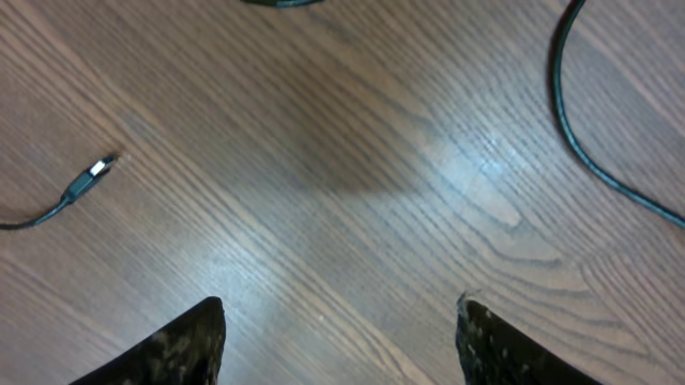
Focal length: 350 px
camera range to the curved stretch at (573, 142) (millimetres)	197
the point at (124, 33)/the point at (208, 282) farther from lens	point at (208, 282)
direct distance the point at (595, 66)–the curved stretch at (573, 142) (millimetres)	42
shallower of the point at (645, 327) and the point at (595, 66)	point at (595, 66)
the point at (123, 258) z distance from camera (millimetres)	253
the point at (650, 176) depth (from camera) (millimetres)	200
